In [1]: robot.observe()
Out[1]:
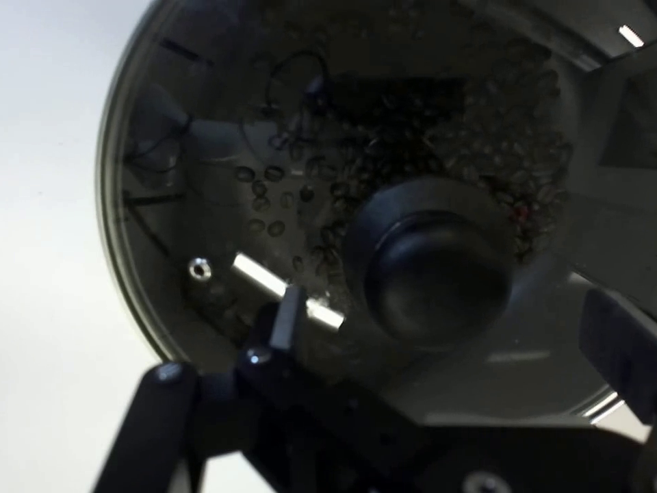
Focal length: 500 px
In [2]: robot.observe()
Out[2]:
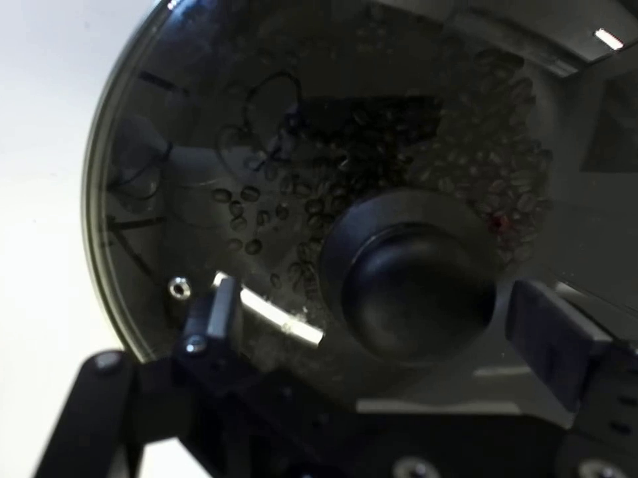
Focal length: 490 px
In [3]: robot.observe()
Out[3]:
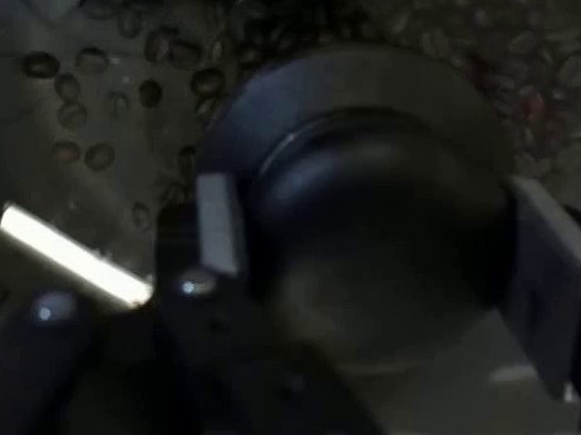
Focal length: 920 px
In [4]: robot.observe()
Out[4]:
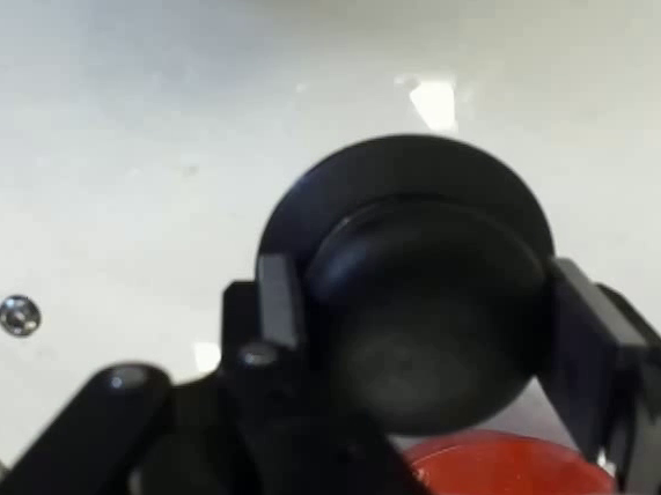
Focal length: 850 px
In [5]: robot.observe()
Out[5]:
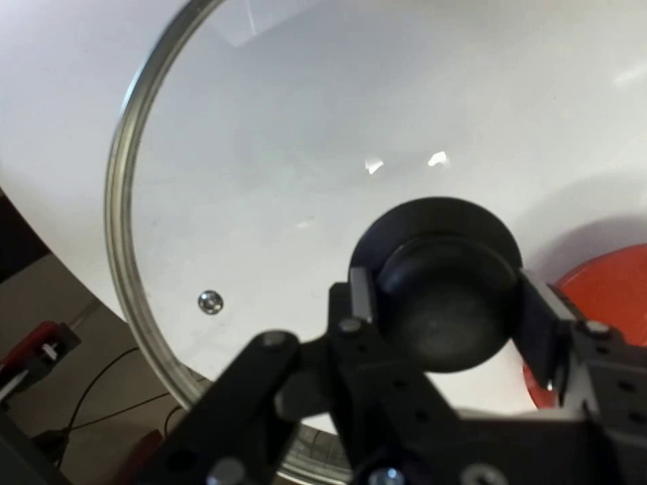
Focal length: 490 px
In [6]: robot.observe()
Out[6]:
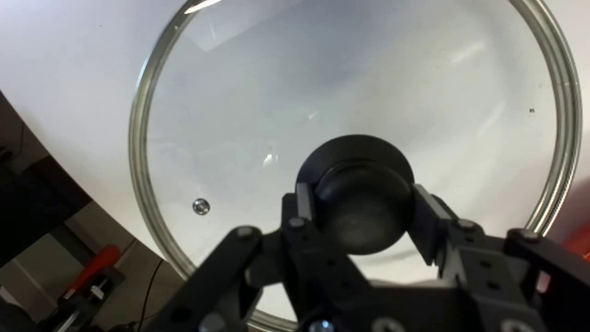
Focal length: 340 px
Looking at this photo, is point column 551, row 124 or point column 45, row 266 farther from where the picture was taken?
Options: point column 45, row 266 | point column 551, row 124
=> point column 45, row 266
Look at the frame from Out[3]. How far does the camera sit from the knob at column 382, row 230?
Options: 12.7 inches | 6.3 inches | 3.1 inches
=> 6.3 inches
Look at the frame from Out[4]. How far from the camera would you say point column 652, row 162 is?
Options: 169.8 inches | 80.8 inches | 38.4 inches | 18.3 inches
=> 18.3 inches
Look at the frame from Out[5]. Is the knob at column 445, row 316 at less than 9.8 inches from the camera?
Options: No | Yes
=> Yes
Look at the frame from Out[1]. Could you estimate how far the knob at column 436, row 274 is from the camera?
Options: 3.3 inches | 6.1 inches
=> 6.1 inches
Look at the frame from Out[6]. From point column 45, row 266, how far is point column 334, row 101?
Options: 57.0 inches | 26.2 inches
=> 57.0 inches
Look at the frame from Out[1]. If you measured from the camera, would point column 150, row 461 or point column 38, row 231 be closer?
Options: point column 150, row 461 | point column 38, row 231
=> point column 150, row 461
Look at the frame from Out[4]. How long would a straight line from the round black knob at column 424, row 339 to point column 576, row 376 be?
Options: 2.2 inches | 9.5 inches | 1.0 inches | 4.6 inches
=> 1.0 inches
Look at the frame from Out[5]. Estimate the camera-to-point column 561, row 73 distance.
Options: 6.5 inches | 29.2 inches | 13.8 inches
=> 13.8 inches
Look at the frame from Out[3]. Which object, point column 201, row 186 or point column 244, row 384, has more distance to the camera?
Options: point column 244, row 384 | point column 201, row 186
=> point column 201, row 186
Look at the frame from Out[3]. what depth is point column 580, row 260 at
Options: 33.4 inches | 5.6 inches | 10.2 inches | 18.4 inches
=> 5.6 inches
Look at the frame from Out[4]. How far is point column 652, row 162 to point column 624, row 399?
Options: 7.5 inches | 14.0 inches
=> 14.0 inches
